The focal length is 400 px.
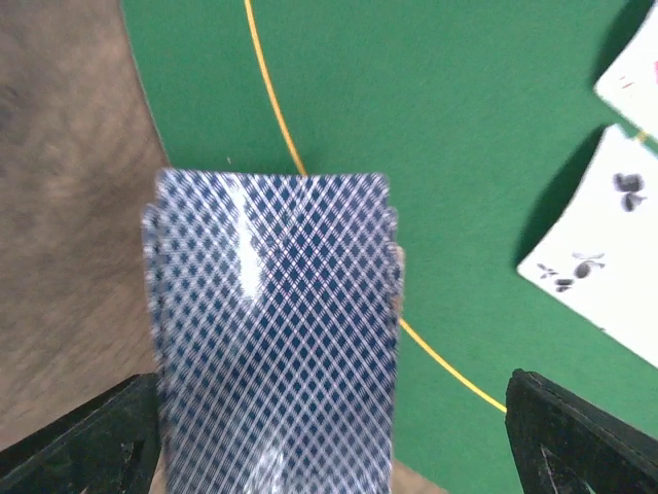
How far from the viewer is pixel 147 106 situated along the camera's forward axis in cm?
12.4

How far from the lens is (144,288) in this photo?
0.129 metres

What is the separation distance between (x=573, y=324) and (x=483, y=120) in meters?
0.079

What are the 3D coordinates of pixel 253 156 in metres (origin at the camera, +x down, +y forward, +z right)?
(-0.030, 0.127, -0.025)

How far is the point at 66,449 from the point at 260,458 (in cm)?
4.8

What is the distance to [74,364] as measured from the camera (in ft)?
0.422

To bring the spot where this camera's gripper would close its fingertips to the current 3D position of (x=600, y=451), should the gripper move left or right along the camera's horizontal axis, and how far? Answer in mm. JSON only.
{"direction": "right", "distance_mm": 41}

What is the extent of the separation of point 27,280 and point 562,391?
0.150 metres

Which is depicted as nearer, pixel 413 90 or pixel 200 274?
pixel 200 274

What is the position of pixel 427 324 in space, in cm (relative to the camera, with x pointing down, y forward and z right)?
(2.5, 13.8, 3.2)

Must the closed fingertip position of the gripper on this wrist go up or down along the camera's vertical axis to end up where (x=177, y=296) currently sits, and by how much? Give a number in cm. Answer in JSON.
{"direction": "up", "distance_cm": 2.4}

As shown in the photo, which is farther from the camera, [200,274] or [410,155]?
[410,155]

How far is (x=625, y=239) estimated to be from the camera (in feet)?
0.442

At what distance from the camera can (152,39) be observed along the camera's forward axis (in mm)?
121

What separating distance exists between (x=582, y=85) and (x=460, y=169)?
52mm

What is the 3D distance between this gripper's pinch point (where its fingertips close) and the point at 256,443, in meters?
0.023

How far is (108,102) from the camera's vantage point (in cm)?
12.3

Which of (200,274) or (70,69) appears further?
(70,69)

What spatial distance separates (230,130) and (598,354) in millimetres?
151

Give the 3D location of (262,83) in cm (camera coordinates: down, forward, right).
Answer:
(-5.2, 12.6, -2.2)

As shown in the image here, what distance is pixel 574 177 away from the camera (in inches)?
5.45

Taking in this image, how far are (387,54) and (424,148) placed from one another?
0.032 meters

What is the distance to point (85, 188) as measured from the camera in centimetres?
12.4

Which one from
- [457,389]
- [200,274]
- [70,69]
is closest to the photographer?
[200,274]

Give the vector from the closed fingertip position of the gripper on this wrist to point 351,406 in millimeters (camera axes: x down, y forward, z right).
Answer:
(5, 8, 4)

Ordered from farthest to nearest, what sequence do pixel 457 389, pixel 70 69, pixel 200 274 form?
pixel 457 389 → pixel 70 69 → pixel 200 274

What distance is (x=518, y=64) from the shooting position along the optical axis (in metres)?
0.133
